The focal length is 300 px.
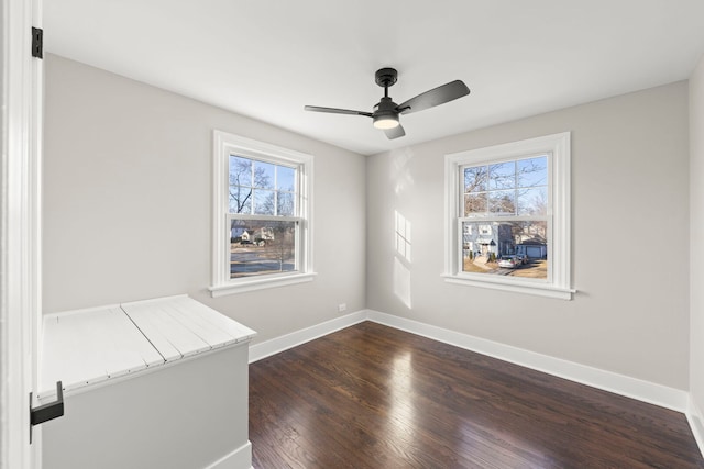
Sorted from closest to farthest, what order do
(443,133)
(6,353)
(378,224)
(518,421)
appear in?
(6,353), (518,421), (443,133), (378,224)

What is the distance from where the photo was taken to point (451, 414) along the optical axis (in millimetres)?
2258

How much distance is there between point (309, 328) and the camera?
372 cm

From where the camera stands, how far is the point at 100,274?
2.22 m

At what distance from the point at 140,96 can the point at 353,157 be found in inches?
102

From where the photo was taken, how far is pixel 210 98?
8.81 feet

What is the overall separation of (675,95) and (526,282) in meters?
1.92

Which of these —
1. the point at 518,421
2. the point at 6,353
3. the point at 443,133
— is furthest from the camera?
the point at 443,133

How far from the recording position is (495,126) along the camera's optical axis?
3.29 meters

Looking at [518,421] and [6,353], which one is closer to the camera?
[6,353]

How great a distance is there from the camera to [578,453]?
190 cm

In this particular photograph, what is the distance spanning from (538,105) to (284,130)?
8.55 ft

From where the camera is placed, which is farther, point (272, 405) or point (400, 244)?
point (400, 244)

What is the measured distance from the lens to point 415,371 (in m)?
2.91

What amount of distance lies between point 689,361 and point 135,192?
4.51 metres

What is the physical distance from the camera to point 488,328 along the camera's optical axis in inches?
131

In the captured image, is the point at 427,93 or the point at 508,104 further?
the point at 508,104

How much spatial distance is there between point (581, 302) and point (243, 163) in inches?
141

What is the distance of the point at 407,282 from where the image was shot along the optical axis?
408 cm

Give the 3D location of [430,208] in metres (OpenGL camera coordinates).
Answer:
(1.01, 0.34, -3.84)

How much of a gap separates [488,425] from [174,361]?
6.90ft

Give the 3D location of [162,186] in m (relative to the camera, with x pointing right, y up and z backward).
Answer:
(-1.60, 0.41, -2.52)

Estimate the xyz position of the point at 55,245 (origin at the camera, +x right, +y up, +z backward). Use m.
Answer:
(-2.01, -0.07, -2.03)
